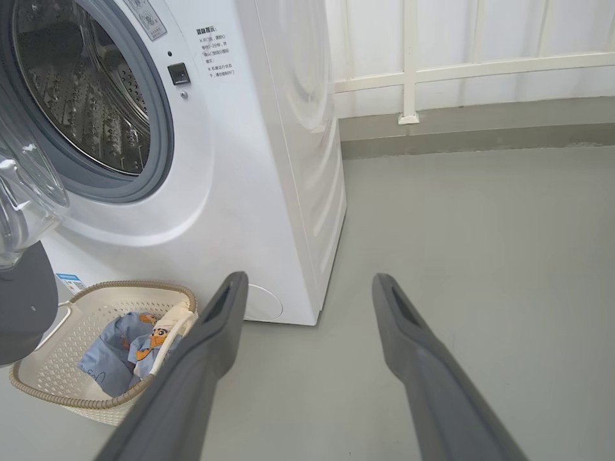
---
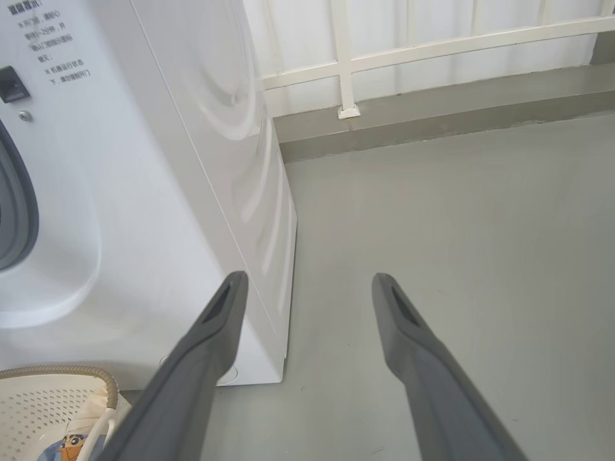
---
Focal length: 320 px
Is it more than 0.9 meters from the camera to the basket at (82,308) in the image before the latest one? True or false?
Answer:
false
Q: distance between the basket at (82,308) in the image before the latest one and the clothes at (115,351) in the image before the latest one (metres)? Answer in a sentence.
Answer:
The 3D distance between the basket at (82,308) in the image before the latest one and the clothes at (115,351) in the image before the latest one comes to 0.136 meters.
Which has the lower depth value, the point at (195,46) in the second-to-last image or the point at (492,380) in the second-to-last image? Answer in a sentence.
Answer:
Of the point at (492,380) in the second-to-last image and the point at (195,46) in the second-to-last image, the one nearer the lens is the point at (195,46) in the second-to-last image.
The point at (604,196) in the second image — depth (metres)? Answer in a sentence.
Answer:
The estimated depth of the point at (604,196) in the second image from the camera is 0.628 meters.
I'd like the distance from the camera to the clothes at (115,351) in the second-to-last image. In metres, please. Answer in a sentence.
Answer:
In camera coordinates, the clothes at (115,351) in the second-to-last image has a depth of 0.512 meters.
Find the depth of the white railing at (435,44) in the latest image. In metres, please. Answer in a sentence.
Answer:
The white railing at (435,44) in the latest image has a depth from the camera of 0.903 meters.
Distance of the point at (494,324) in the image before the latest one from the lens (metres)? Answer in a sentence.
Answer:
From where the picture was taken, the point at (494,324) in the image before the latest one is about 0.529 meters away.
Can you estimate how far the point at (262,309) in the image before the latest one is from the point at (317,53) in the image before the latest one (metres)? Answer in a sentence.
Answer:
Measured point to point, the point at (317,53) in the image before the latest one and the point at (262,309) in the image before the latest one are 0.455 meters apart.
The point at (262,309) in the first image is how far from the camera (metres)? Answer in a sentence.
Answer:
The picture puts the point at (262,309) in the first image at a depth of 0.565 meters.
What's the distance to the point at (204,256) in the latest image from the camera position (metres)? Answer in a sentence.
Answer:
The range from the camera to the point at (204,256) in the latest image is 0.284 meters.
